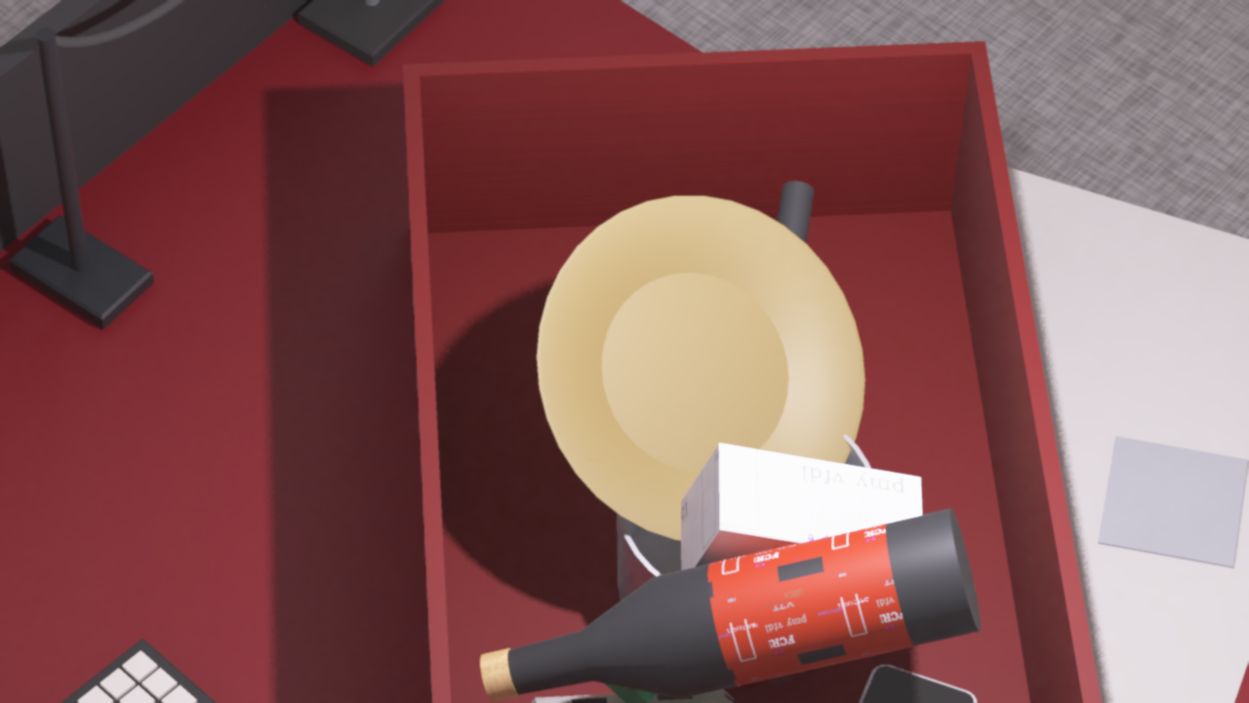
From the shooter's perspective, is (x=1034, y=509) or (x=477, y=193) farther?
(x=477, y=193)

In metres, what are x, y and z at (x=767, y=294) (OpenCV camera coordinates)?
(0.094, -0.038, 2.475)

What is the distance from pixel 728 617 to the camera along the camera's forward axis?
2.249 metres

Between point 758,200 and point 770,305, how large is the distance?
0.226m

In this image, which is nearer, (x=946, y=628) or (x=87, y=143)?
(x=946, y=628)

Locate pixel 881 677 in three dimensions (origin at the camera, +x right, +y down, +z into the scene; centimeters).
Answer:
(16.8, 21.2, 245.4)

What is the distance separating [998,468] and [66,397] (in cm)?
64.2

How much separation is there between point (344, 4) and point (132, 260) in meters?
0.284

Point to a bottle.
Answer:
(763,615)

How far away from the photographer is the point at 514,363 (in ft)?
8.592

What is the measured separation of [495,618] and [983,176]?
1.465 ft

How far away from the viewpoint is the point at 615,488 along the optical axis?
2404mm

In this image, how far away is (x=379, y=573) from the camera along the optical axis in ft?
8.242

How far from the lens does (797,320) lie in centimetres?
247.7

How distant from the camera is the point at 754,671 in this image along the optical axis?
226.1 centimetres

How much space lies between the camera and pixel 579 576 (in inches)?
98.79

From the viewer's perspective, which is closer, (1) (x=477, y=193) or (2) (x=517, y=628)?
(2) (x=517, y=628)

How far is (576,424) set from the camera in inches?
94.63
